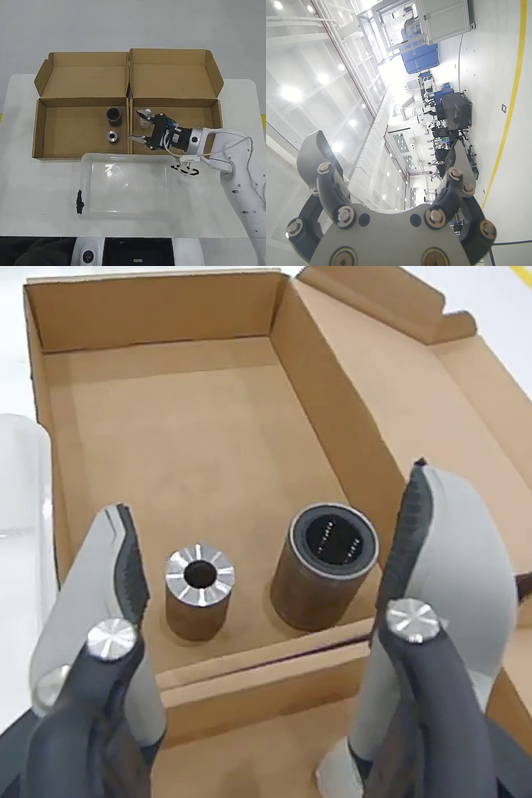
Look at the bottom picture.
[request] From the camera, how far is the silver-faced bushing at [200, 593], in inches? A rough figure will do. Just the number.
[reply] 11
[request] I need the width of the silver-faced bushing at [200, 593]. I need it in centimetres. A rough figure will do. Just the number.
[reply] 4
